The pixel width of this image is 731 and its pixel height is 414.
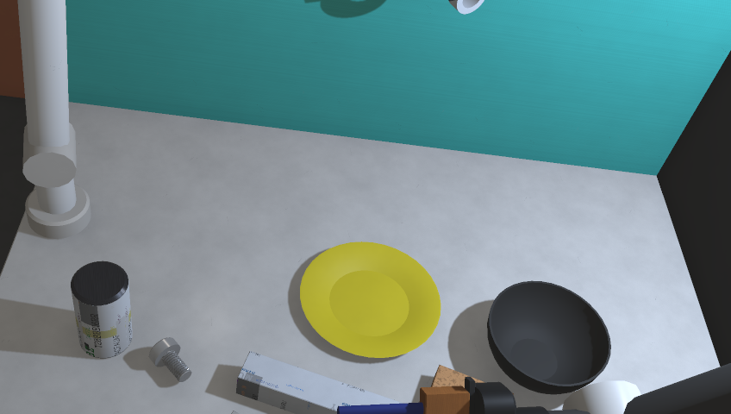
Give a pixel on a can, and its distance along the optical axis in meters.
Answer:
(102,309), 0.974 meters

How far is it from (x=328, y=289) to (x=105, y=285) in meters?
0.324

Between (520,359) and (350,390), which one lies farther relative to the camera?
(520,359)

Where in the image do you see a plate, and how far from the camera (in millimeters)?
[370,299], 1181 millimeters

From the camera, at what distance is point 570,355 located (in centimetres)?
116.1

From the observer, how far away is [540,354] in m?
1.165

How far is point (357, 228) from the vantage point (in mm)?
1275

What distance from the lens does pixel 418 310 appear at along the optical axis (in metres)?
1.175

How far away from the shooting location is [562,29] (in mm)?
1252

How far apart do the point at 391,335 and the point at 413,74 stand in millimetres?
427

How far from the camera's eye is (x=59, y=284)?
1118mm

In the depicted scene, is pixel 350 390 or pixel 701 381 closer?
pixel 701 381

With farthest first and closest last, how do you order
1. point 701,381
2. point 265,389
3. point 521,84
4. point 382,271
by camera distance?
point 521,84
point 382,271
point 265,389
point 701,381

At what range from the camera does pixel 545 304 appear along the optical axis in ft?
3.879

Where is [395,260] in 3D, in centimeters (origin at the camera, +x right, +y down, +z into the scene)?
(4.4, 7.8, 122.6)

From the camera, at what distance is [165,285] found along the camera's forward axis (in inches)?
45.08

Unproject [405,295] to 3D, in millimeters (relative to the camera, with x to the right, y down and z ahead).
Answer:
(58, 128, 1196)

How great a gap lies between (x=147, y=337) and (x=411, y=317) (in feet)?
1.181

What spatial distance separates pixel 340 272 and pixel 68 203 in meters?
0.392
